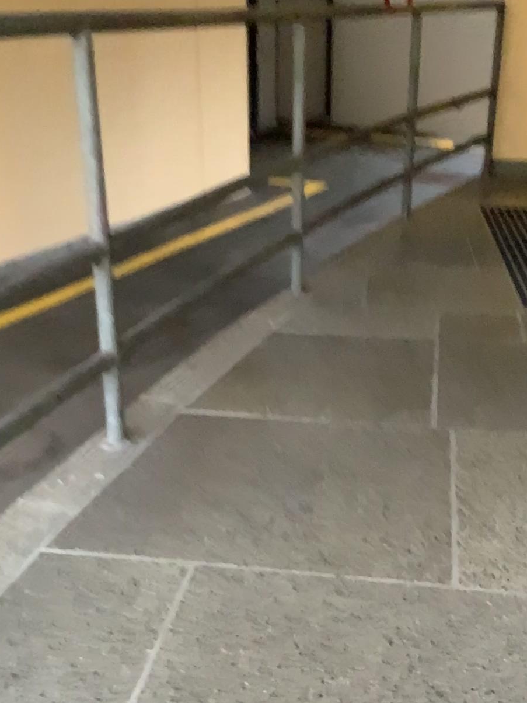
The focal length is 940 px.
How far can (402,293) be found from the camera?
337 centimetres

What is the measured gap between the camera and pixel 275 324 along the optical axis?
3021mm

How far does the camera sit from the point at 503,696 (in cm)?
137

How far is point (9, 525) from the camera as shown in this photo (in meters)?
1.86

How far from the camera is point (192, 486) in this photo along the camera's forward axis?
1.99m

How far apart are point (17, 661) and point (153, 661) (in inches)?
8.5

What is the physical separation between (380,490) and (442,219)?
2511 mm

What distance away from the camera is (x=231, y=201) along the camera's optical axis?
2701 millimetres

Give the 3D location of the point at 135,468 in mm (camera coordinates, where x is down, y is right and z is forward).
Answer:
(260, -283, 2067)

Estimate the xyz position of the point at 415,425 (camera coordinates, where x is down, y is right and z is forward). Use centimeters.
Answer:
(18, 37, 228)

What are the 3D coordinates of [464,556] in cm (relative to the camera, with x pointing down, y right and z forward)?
(38, 37, 173)

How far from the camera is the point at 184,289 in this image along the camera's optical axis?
252 centimetres

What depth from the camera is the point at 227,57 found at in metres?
2.54

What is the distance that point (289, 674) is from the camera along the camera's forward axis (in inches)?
56.0

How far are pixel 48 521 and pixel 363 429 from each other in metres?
0.80

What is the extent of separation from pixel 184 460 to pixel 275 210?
1168 mm
